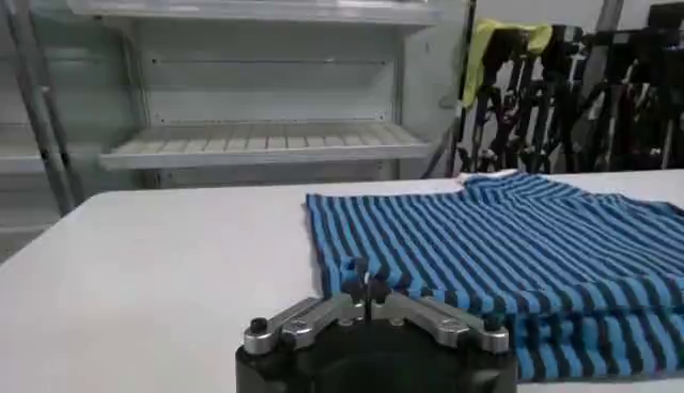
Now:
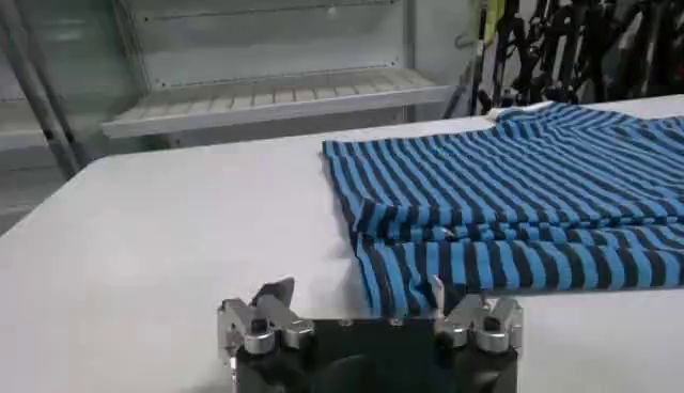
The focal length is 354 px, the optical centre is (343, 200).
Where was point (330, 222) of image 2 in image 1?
[306, 271]
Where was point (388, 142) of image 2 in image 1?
[365, 199]
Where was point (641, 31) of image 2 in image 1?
[605, 106]
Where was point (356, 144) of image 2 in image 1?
[336, 199]
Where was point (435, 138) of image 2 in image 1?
[407, 197]
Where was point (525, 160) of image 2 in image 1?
[483, 225]
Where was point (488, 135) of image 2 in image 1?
[455, 198]
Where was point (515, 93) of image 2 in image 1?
[492, 154]
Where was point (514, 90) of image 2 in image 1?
[491, 151]
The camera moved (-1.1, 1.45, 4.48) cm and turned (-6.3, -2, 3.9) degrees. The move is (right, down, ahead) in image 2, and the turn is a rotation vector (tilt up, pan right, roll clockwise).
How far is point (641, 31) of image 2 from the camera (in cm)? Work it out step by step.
In image 1: (605, 106)
Lens distortion: small
Corrected for the turn = (605, 106) rotated by (6.3, 2, -3.9) degrees = (627, 40)
Disparity in x = 627 - 641 = -14 px
Pixels from centre = 627 - 343 = 284 px
Depth = (focal length · move right - pixels from centre · move ahead) / disparity = (354 · (-1.1) - 284 · 4.48) / (-14) = (-389.4 - 1272.32) / (-14) = -1661.72 / (-14) = 118.7 cm
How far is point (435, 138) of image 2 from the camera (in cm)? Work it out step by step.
In image 1: (407, 197)
Lens distortion: small
Corrected for the turn = (407, 197) rotated by (6.3, 2, -3.9) degrees = (419, 153)
Disparity in x = 419 - 435 = -16 px
Pixels from centre = 419 - 343 = 76 px
Depth = (focal length · move right - pixels from centre · move ahead) / disparity = (354 · (-1.1) - 76 · 4.48) / (-16) = (-389.4 - 340.48) / (-16) = -729.88 / (-16) = 45.6 cm
